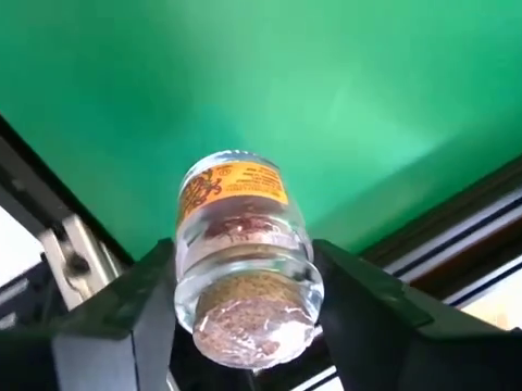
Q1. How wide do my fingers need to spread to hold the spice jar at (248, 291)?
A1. Best guess: 3.4 centimetres.

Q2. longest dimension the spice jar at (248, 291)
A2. Approximately 6.6 centimetres.

